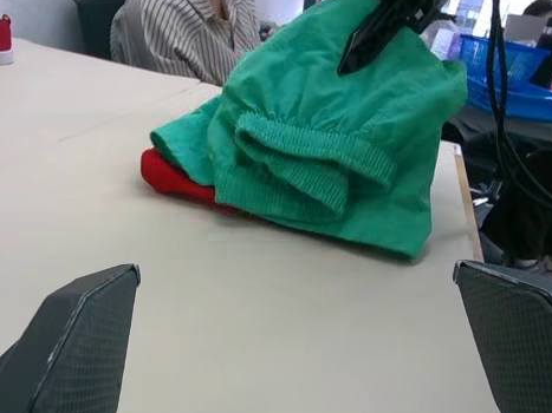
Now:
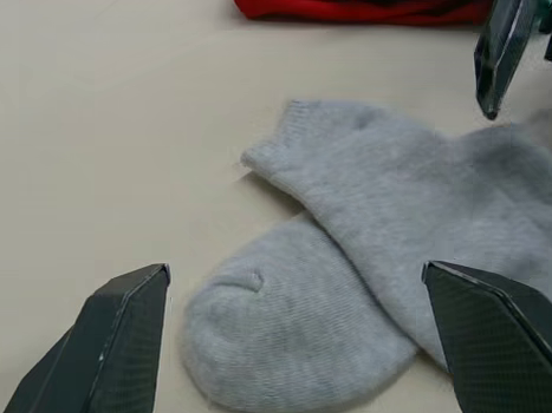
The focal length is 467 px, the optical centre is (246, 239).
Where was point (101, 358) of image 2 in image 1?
on the gripper
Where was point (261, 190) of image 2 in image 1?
hidden
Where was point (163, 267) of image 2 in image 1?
on the gripper
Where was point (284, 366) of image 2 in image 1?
out of view
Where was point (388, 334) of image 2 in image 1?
out of view
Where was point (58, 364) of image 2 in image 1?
on the gripper
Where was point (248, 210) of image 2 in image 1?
hidden
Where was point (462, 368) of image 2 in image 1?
on the gripper
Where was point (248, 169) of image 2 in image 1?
hidden
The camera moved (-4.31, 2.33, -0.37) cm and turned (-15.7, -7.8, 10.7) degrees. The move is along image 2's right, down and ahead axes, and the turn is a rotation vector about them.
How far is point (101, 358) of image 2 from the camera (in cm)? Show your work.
In image 1: it moves with the camera, so can't triangulate
Estimated depth ≈ 6.3 cm
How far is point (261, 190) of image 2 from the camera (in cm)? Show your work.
In image 1: hidden, so can't triangulate
Estimated depth ≈ 24.0 cm
